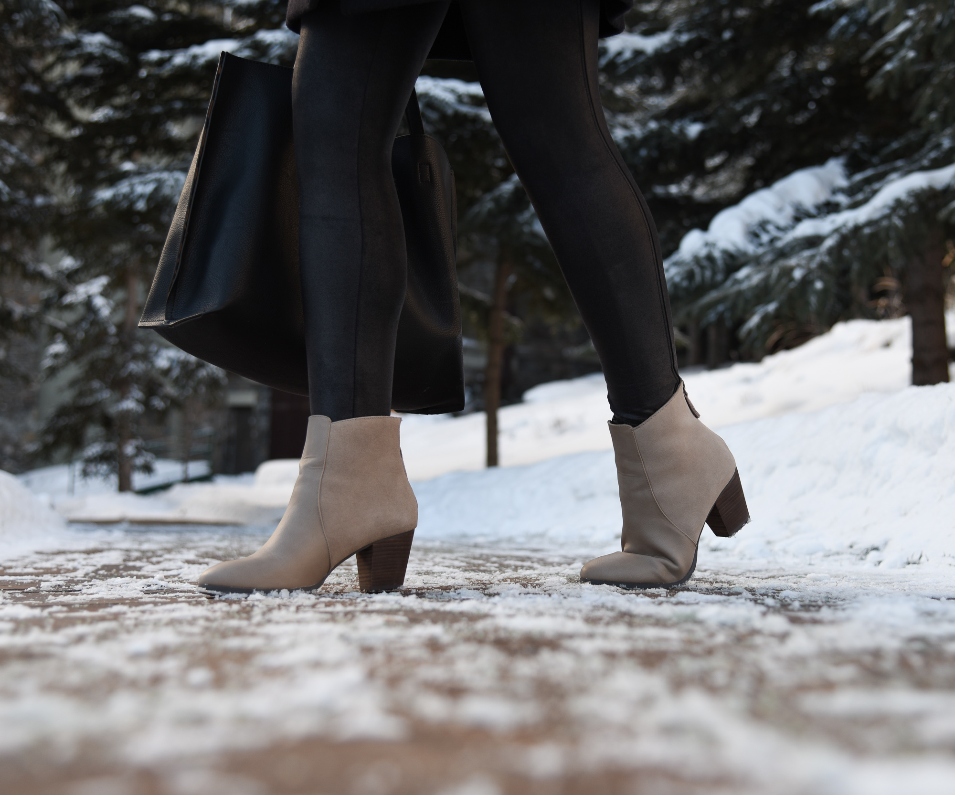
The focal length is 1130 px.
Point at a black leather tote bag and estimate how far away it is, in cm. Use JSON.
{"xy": [259, 248], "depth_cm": 137.5}
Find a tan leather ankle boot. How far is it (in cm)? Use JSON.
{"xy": [336, 514], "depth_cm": 127.9}
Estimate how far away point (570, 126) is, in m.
1.35
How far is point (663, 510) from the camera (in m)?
1.36
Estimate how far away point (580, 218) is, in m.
1.35
